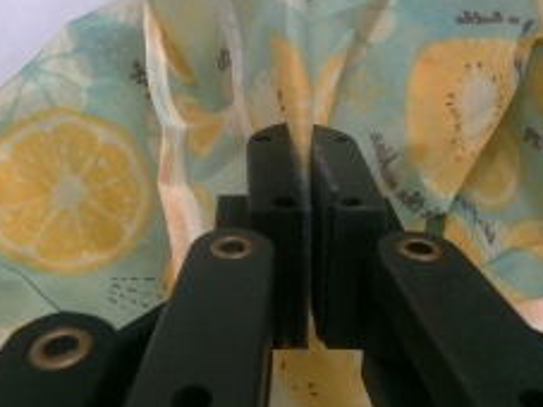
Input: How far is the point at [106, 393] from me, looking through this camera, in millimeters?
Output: 59mm
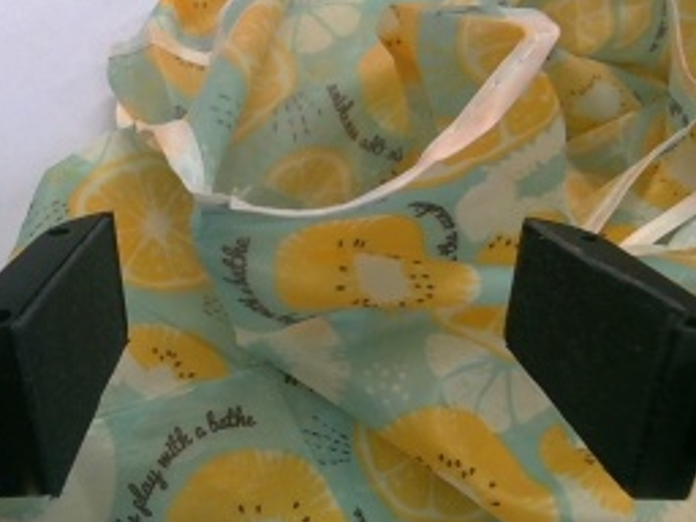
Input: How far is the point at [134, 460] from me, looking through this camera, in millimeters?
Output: 138mm
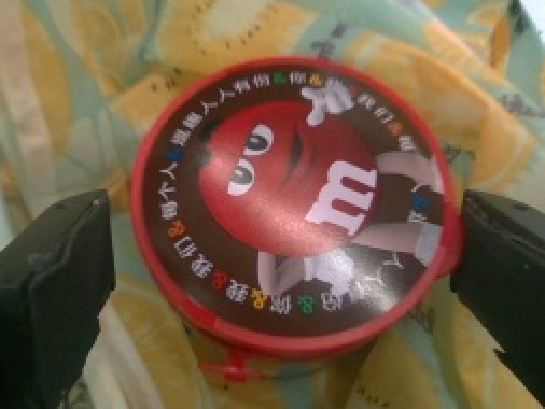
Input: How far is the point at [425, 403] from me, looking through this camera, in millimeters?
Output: 114mm
